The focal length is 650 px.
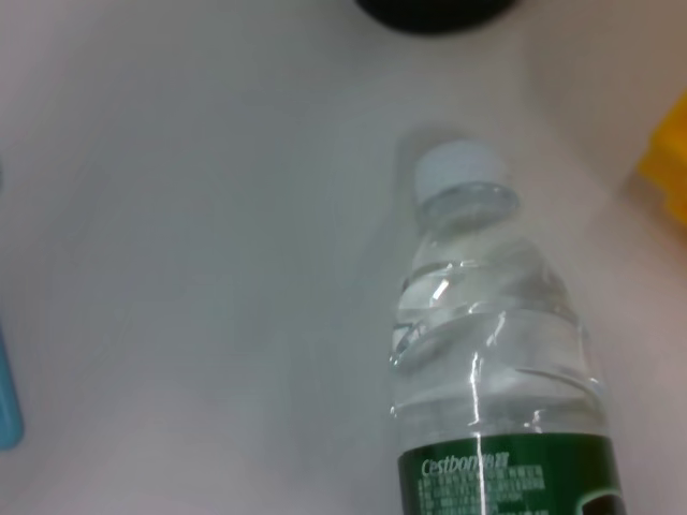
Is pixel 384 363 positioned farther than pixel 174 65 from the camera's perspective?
No

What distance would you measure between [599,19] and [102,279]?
0.207 meters

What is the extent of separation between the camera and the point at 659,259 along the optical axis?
0.729ft

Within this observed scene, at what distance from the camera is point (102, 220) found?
25.0 cm

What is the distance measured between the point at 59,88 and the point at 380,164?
13.3 cm

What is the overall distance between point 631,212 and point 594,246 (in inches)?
0.68

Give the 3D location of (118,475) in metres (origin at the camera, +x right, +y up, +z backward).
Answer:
(-0.081, -0.076, -0.230)

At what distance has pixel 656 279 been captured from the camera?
22.1 centimetres

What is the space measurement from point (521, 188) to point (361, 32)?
0.086 metres

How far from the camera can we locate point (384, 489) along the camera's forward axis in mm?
218

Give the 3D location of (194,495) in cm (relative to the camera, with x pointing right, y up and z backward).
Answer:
(-5.4, -8.1, -22.6)

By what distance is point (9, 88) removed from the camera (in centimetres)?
26.5

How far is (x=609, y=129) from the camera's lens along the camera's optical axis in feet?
0.763

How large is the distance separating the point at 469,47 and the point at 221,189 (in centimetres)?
10.7

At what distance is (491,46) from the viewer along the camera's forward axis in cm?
24.4

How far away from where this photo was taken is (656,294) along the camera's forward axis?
0.723ft

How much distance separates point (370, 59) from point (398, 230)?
68 millimetres

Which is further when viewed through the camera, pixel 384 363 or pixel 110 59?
pixel 110 59

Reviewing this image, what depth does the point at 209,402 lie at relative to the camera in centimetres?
23.1

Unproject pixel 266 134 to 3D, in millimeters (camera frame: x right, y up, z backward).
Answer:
(-32, 48, -248)

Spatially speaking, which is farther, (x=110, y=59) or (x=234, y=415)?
(x=110, y=59)
